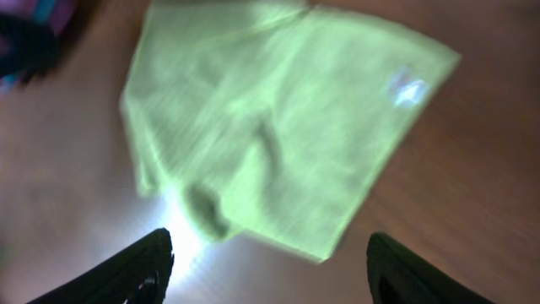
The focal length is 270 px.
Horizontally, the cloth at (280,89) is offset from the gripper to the right.
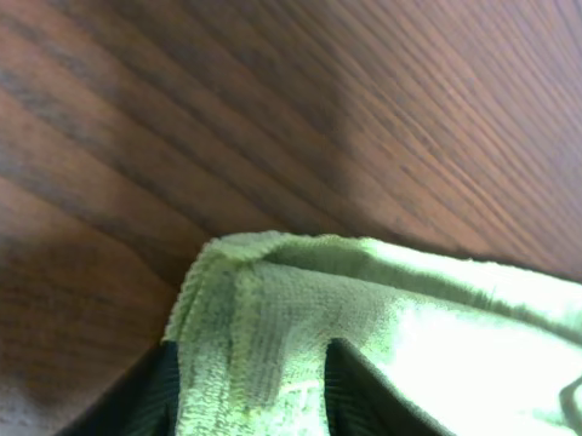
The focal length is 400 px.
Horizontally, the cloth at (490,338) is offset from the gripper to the right.
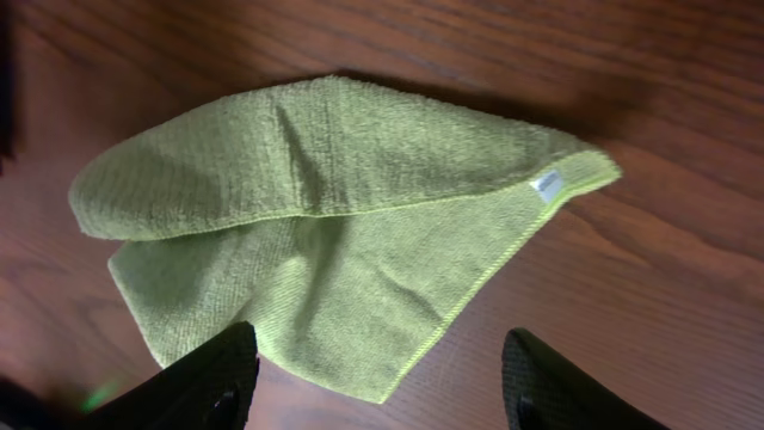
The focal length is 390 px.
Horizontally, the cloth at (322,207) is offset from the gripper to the left.
